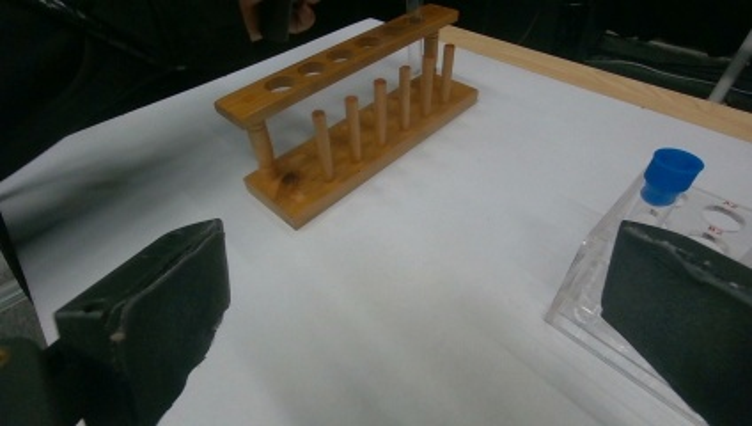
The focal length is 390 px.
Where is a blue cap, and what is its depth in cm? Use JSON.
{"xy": [674, 167], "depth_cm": 14.3}
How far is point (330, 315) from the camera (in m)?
0.238
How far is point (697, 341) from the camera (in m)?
0.067
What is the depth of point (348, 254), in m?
0.270
